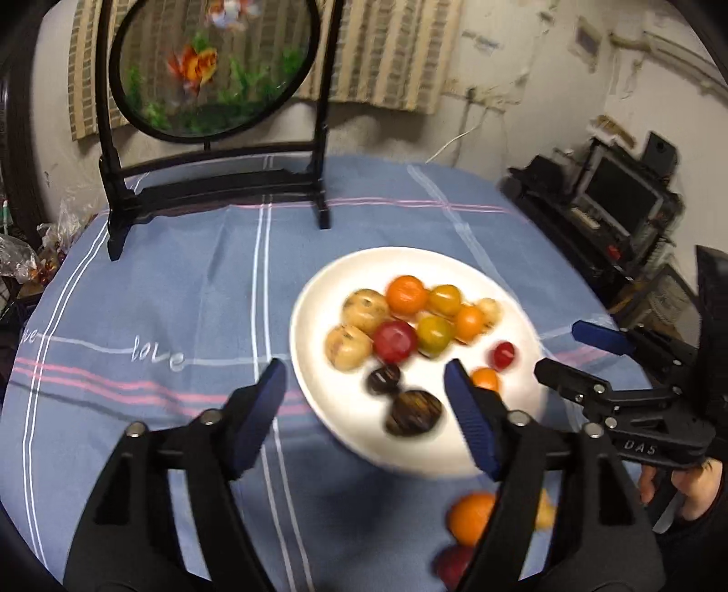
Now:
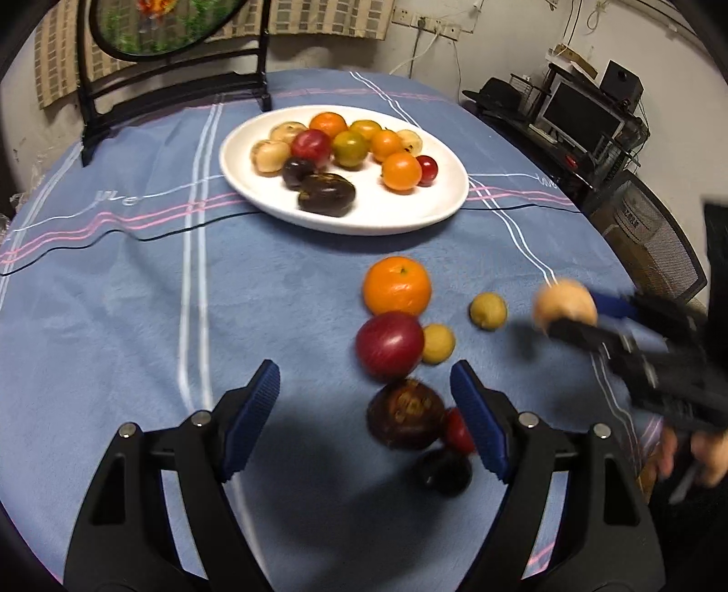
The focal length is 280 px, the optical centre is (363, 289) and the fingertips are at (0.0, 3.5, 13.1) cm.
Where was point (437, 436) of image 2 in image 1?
out of view
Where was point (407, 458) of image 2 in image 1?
out of view
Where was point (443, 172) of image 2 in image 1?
[523, 358]
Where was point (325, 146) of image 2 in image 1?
[411, 346]
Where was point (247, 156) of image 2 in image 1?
[320, 341]
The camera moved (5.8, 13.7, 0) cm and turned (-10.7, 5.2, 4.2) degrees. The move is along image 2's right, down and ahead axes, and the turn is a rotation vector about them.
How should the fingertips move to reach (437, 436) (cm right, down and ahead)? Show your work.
Match in image 1: out of view, so can't triangulate
Estimated depth ~ 13.1 cm
Right of the camera ~ 4.0 cm
Down from the camera ~ 7.9 cm
From the fingertips = (right, down, depth) - fingertips = (4.0, 7.9, 13.1) - (0.0, 3.5, 13.1) = (4.0, 4.4, 0.0) cm
Between the fingers? no
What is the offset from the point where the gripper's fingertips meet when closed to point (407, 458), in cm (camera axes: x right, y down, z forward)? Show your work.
Match in image 1: out of view, so can't triangulate
Estimated depth ~ 13.4 cm
Right of the camera ~ 2.5 cm
Down from the camera ~ 9.4 cm
From the fingertips = (right, down, depth) - fingertips = (2.5, 9.4, 13.4) - (0.0, 3.5, 13.1) = (2.5, 5.9, 0.3) cm
Between the fingers? no
